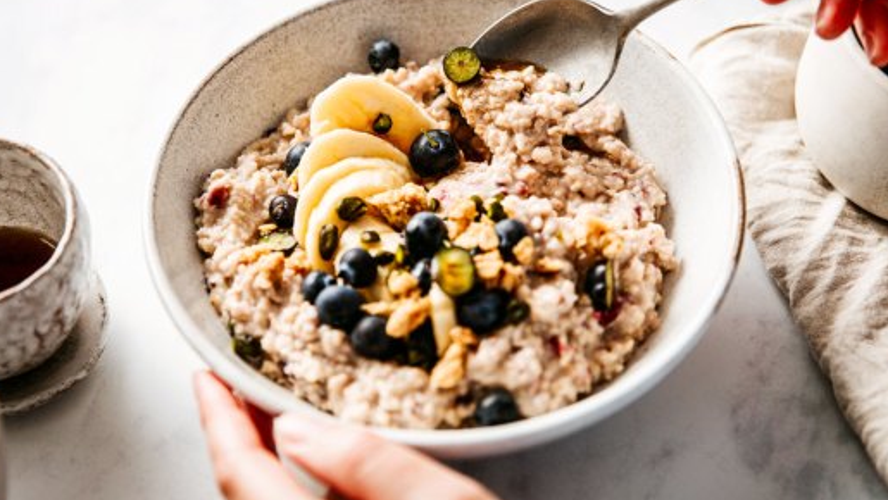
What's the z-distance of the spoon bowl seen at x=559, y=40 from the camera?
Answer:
45.4 cm.
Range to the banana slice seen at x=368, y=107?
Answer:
44.3 cm.
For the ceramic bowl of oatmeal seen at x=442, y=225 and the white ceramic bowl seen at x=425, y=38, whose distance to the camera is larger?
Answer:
The white ceramic bowl.
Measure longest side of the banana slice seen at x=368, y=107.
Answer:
3.6 cm.
